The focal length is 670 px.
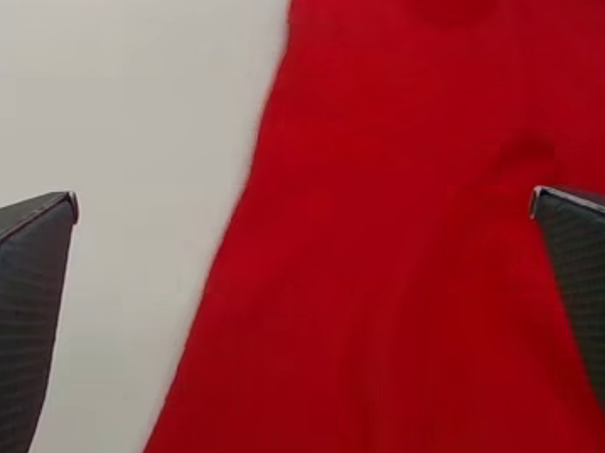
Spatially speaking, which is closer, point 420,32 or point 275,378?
point 275,378

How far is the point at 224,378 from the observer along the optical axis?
160mm

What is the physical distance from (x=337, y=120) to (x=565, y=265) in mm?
140

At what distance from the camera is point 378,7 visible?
0.926 feet

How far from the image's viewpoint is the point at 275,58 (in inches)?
10.32

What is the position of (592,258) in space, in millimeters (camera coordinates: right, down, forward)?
(37, 4, 90)

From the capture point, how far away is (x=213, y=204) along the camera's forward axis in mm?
204

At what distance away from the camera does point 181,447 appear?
148 mm

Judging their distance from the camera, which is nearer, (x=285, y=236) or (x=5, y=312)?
(x=5, y=312)

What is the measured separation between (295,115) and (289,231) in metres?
0.055

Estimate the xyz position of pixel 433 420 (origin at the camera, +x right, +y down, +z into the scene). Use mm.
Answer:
(28, 42, 153)

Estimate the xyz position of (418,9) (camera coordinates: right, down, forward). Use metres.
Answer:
(0.049, -0.092, 0.281)

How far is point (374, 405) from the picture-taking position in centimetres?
15.5

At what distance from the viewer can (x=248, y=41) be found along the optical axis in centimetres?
27.2

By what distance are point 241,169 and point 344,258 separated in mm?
51

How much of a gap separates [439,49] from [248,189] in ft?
0.340

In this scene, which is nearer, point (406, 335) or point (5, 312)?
point (5, 312)

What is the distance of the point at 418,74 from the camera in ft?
0.809

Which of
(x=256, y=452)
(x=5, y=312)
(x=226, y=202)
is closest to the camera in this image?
(x=5, y=312)

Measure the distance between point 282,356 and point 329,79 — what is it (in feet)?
0.391

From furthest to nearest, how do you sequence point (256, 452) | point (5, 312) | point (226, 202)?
point (226, 202) → point (256, 452) → point (5, 312)

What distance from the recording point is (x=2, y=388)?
0.069 metres

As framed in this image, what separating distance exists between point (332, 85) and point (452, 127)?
47 millimetres
